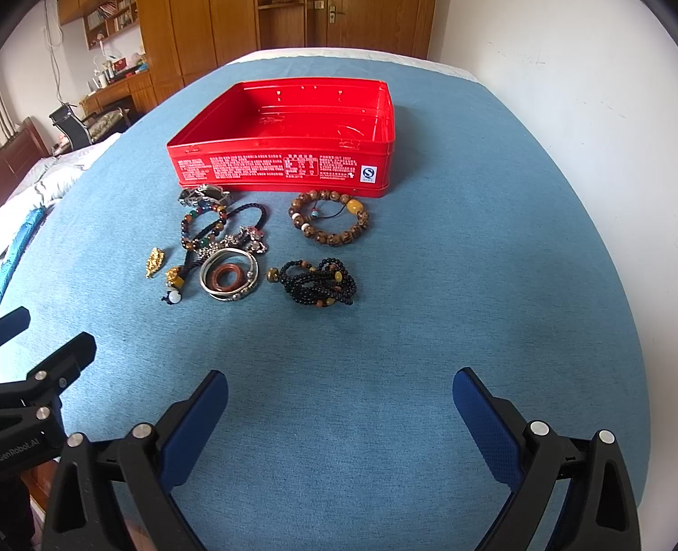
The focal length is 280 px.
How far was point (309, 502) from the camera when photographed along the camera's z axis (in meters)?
0.123

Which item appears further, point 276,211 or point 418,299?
point 276,211

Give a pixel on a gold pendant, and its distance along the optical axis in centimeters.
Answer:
(155,263), 21.9 centimeters

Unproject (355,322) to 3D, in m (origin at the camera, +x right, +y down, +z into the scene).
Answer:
(0.011, 0.034, 0.196)

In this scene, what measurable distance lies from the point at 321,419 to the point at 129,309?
191mm

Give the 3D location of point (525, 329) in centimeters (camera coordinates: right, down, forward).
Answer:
(15.9, 4.4, 19.4)

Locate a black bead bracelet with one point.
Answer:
[317,283]

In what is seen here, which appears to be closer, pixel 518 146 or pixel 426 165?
pixel 426 165

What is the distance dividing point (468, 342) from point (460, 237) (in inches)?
4.36

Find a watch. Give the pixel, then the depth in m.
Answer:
[203, 194], 0.262 m

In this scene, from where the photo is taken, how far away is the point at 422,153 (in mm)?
342

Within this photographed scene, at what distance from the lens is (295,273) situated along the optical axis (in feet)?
0.724

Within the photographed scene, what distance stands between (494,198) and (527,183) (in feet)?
0.361

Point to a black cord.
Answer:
[209, 230]

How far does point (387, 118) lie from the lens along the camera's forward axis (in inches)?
11.31

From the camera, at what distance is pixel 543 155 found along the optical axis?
1.365 ft

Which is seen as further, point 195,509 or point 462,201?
point 462,201

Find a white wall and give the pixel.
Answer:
(589, 96)

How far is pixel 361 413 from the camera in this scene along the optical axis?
15.9cm

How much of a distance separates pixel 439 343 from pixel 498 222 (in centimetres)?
17.2

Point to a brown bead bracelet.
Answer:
(329, 220)

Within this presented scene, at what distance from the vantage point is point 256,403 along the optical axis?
0.523 ft

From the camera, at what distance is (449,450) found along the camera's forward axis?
142 mm
